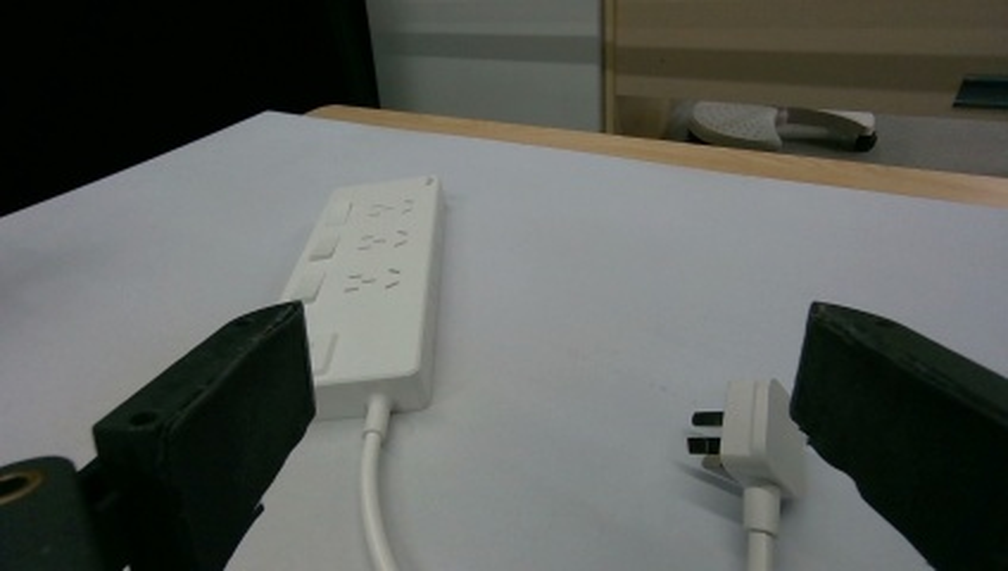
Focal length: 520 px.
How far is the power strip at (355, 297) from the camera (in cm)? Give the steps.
True size ≈ 8.7 cm
Opposite edges: (284, 297), (436, 297)
Size in pixels = 436 − 284 = 152 px
Depth = focal length × true size / size in pixels = 520 × 8.7 / 152 = 29.8 cm
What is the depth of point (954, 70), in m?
1.12
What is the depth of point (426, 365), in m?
0.25
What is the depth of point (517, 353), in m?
0.27
